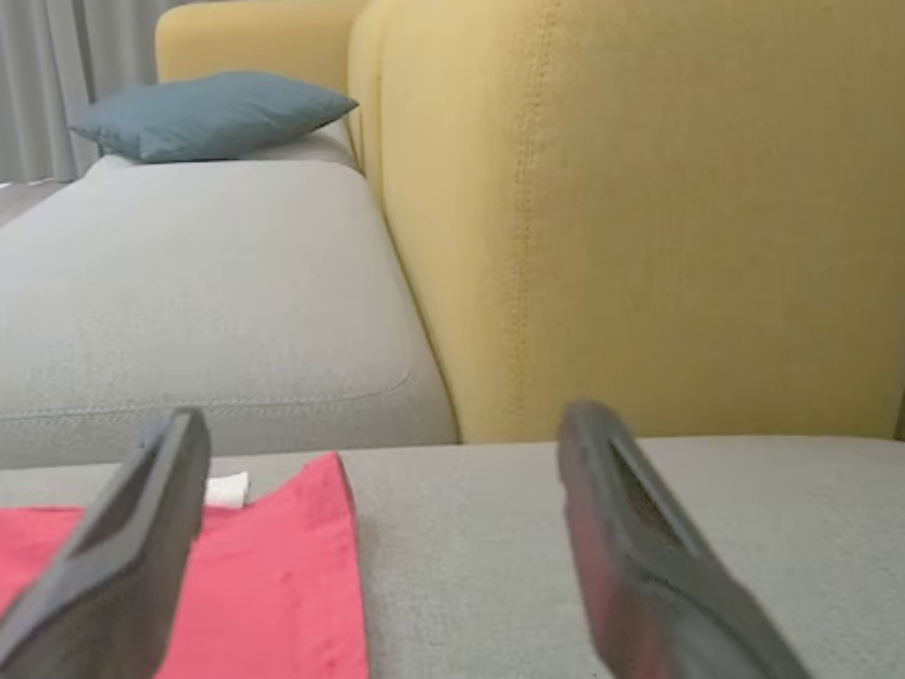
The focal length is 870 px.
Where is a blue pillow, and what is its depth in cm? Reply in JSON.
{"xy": [209, 119], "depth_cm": 169.2}
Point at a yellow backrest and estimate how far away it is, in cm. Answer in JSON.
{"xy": [657, 83], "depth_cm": 51.8}
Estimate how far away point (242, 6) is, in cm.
278.8
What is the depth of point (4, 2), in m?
3.442
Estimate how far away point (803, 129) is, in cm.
52.8
